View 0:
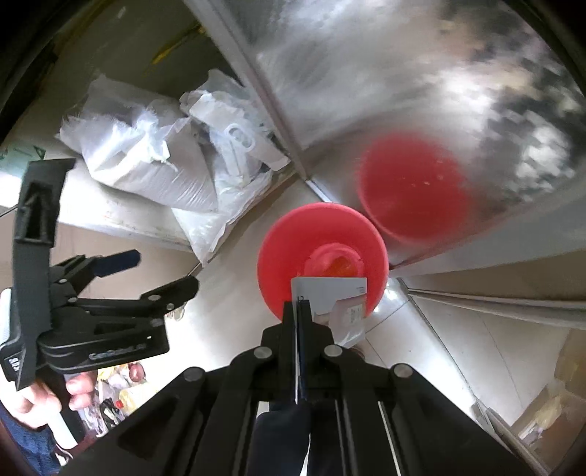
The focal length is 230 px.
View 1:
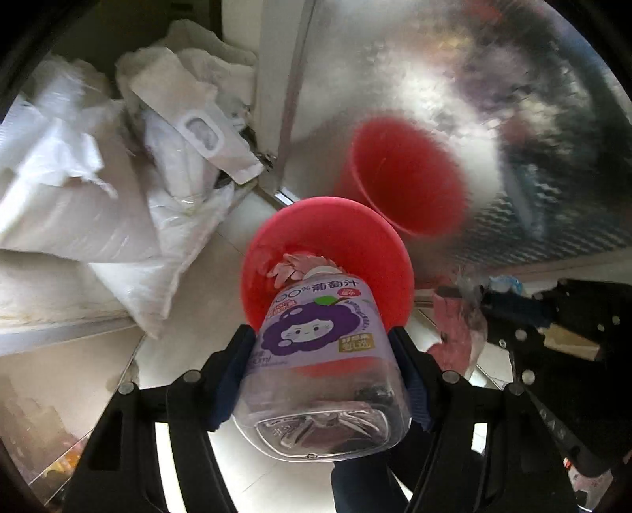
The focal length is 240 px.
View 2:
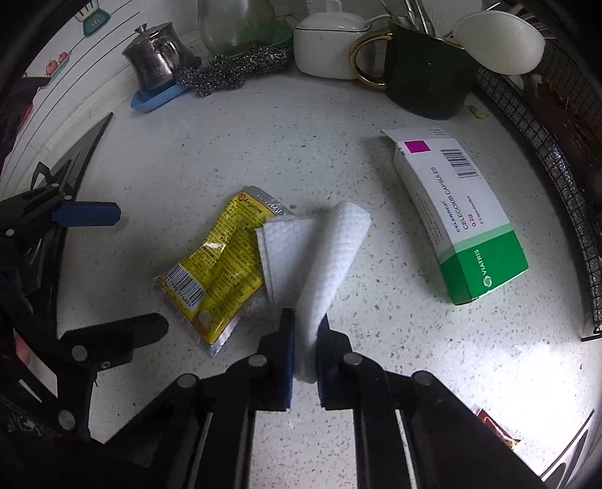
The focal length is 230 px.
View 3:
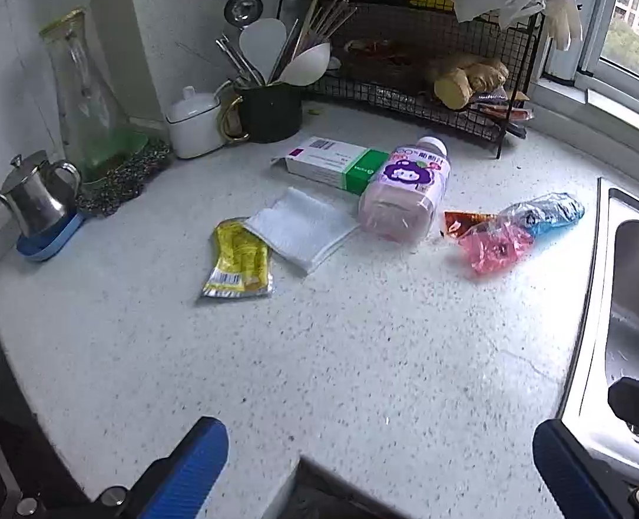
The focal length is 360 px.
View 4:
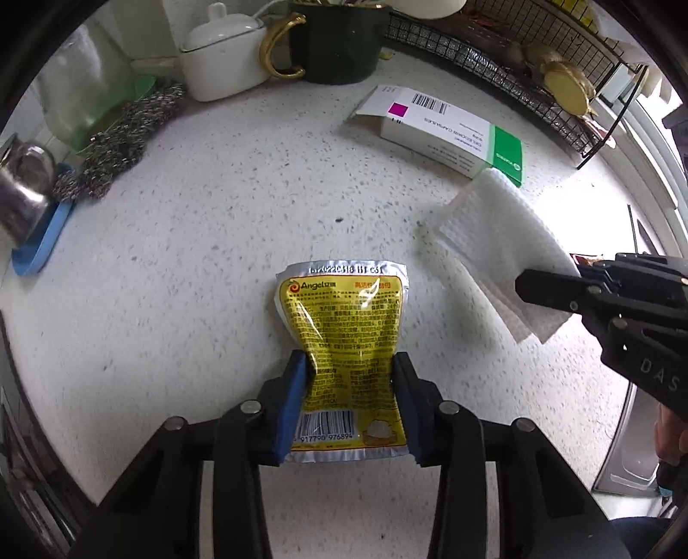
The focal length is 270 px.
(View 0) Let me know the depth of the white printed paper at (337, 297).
6.4 inches
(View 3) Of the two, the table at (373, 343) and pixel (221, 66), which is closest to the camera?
The table at (373, 343)
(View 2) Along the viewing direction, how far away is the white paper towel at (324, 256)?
4.7 inches
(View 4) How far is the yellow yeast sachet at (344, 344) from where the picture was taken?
4.2 inches
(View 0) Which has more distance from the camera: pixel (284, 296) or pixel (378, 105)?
Pixel (284, 296)
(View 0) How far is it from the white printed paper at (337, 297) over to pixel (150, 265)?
20.8 inches
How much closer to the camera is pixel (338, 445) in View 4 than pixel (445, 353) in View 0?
14.6 inches
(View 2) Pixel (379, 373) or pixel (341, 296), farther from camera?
Pixel (341, 296)
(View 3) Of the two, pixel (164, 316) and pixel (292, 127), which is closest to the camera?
Pixel (164, 316)
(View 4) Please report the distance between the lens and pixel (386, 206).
5.9 inches
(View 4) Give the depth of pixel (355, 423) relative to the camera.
3.9 inches
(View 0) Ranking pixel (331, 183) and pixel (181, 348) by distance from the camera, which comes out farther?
Pixel (181, 348)
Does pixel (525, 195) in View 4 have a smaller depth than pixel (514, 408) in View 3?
Yes
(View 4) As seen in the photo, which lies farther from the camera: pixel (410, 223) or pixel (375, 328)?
Pixel (410, 223)
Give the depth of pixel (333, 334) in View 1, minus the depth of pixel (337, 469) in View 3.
-4.8 inches
